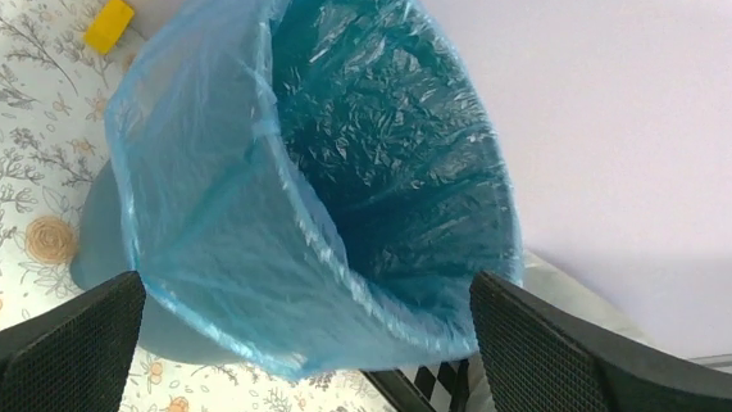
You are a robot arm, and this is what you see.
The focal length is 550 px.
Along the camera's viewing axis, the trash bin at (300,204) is 241 millimeters out.
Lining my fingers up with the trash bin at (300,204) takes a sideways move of 5 millimeters left.
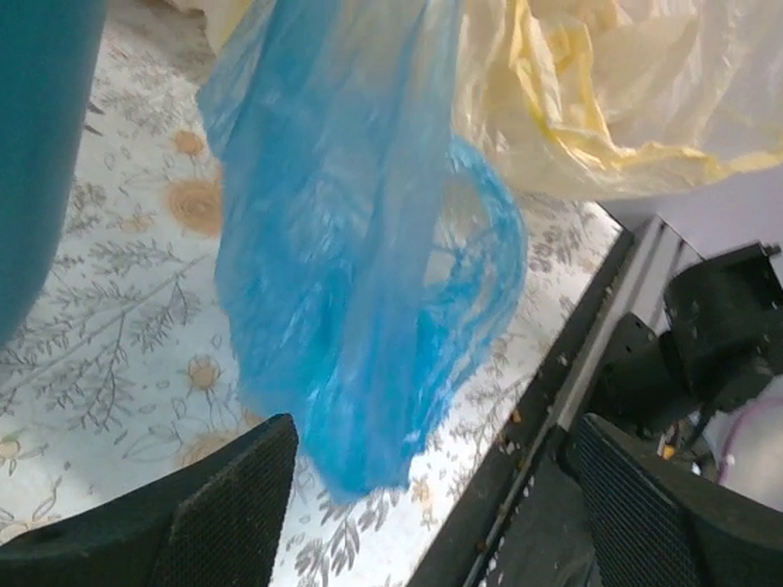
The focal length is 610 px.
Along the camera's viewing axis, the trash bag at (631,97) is 474 millimeters out.
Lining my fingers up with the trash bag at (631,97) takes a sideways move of 147 millimeters right.
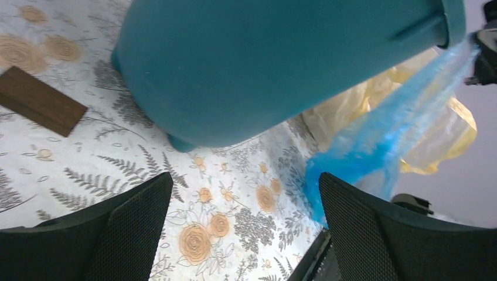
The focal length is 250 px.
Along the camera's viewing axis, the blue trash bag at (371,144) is 335 millimeters out.
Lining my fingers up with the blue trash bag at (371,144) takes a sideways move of 165 millimeters right.
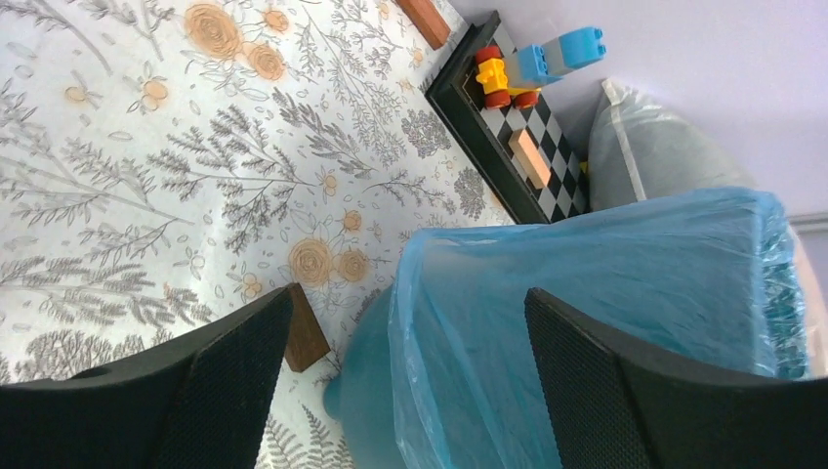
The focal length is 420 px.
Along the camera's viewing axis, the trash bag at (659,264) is 171 millimeters out.
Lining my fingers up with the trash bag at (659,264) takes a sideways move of 102 millimeters right.
